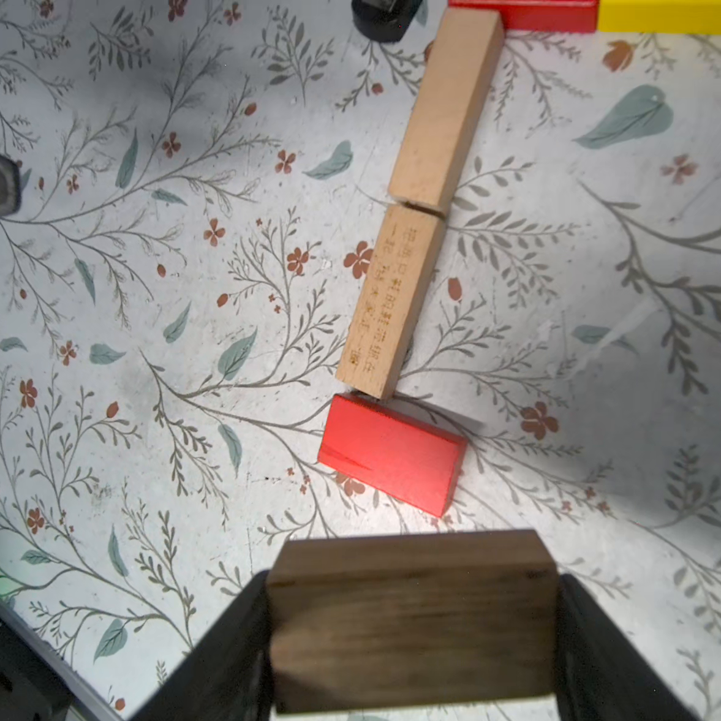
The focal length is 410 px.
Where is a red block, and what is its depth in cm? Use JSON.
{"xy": [379, 445], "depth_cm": 17.4}
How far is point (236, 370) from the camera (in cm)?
21.7
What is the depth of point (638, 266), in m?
0.16
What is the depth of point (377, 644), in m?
0.08
